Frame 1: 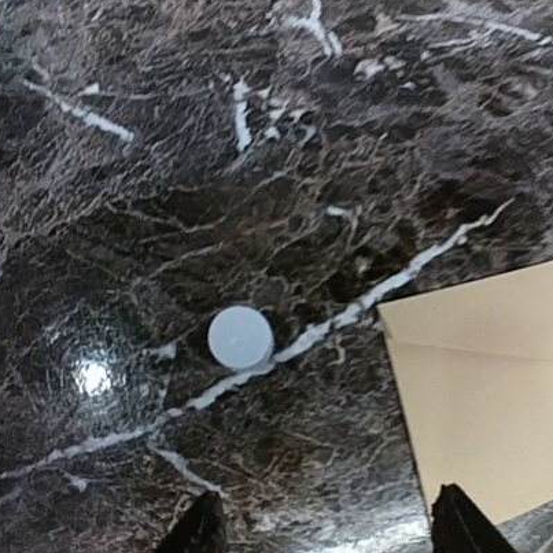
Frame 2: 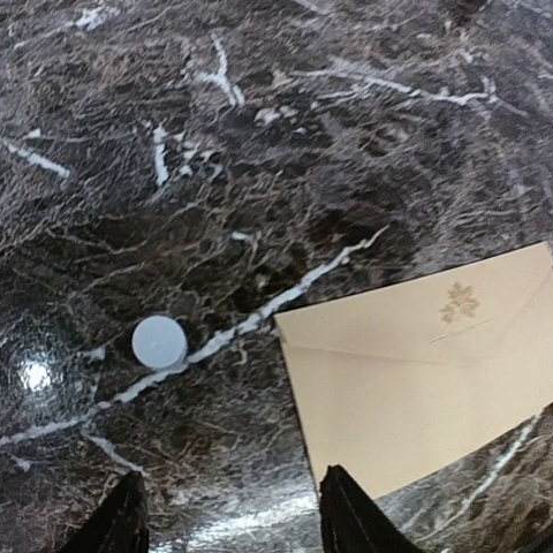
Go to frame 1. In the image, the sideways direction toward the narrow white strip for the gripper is left.
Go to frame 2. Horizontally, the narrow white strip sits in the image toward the left.
